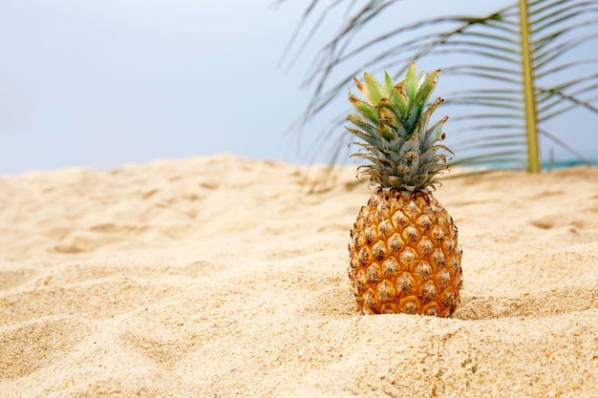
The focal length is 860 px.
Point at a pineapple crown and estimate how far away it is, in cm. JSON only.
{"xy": [398, 131], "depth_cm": 95.7}
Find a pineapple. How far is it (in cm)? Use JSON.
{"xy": [402, 202], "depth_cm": 96.1}
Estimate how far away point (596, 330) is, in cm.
90.3
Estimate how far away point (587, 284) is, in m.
1.044
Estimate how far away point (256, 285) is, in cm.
113.9
